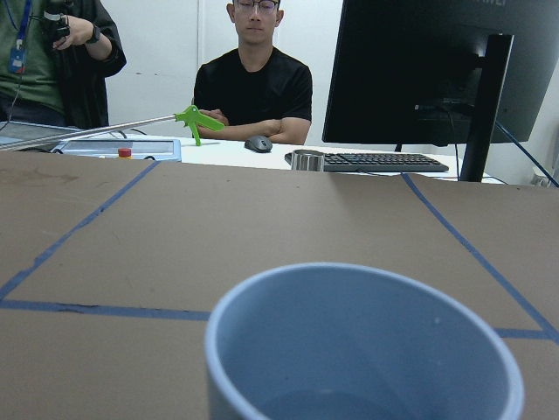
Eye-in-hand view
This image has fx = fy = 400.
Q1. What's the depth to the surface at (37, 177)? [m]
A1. 0.543 m.

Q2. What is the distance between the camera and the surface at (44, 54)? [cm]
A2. About 152.1 cm from the camera.

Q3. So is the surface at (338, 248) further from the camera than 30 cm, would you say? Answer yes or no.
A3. Yes.

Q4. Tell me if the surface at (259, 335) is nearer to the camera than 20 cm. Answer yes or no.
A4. Yes.

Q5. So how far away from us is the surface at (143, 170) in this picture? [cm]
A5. Around 60.7 cm.

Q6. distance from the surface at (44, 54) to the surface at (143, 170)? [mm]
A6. Straight line: 1259 mm.

